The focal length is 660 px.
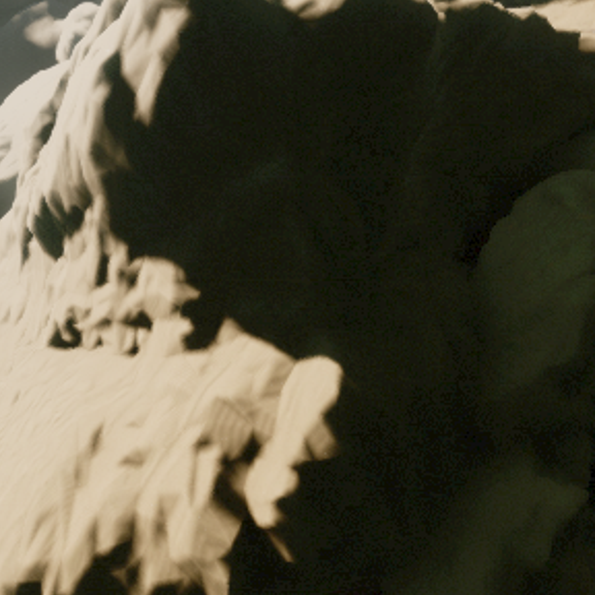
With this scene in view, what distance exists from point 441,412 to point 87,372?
278 inches

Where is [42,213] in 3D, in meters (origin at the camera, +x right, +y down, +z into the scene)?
(-6.31, -2.09, 16.23)

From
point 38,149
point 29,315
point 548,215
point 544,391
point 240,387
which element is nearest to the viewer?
point 240,387

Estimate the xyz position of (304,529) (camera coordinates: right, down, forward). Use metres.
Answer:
(0.10, 3.49, 10.03)

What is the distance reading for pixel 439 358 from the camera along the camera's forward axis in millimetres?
12293

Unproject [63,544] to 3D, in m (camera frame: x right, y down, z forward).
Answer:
(-3.88, 4.06, 10.96)

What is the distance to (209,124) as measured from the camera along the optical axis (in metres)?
11.4

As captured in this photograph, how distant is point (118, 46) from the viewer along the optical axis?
1199 centimetres

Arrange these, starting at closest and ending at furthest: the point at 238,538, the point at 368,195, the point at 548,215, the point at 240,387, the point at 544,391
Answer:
1. the point at 238,538
2. the point at 240,387
3. the point at 544,391
4. the point at 368,195
5. the point at 548,215

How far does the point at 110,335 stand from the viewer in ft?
45.5

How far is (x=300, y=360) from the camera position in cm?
1093

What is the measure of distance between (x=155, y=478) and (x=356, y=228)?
6.04 m

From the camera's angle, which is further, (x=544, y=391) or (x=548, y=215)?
(x=548, y=215)

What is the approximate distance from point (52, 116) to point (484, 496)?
52.9 ft

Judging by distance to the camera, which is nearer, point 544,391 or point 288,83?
point 288,83

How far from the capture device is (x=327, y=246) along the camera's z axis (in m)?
12.4

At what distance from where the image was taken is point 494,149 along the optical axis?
716 inches

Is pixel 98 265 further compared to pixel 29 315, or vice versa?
pixel 29 315

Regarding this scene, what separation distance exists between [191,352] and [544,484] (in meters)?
6.63

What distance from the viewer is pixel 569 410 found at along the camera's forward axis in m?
12.2

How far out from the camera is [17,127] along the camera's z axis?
50347 mm

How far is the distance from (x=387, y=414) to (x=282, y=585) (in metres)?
3.77

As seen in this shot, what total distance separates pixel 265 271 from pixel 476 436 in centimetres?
532
